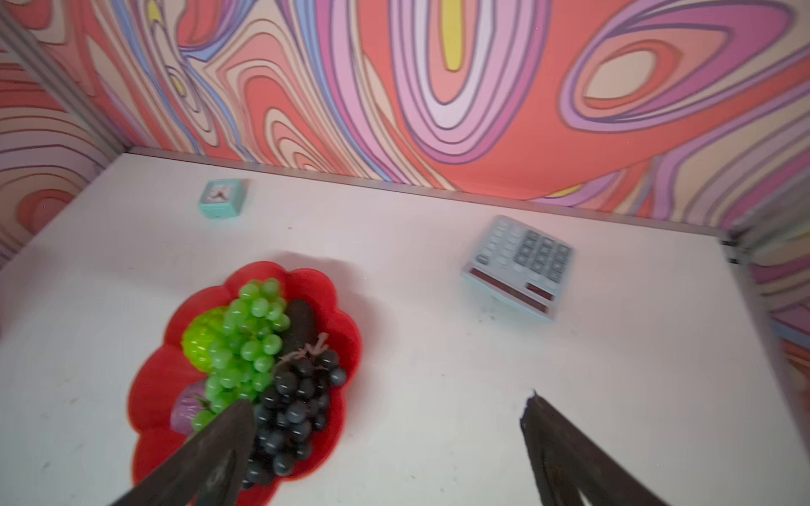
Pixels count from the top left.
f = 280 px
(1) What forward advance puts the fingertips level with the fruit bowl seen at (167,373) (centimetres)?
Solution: roughly 17.4 cm
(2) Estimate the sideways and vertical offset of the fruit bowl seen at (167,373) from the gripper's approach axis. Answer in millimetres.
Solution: left: 266 mm, down: 179 mm
